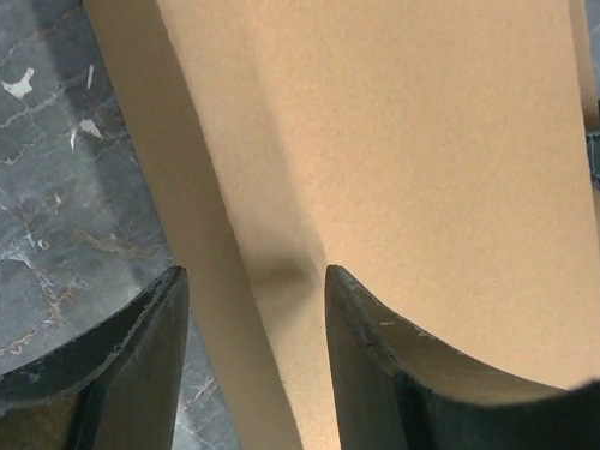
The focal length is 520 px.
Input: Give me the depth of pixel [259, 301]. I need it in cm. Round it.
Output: The depth is 15cm.
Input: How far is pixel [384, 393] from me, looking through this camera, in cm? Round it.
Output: Close to 8cm.
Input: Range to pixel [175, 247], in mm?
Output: It's 187mm away.
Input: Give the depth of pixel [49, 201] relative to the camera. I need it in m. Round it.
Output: I'd say 0.17m.
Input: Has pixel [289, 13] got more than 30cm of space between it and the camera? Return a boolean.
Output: False
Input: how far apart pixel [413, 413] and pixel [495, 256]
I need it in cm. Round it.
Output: ~16cm
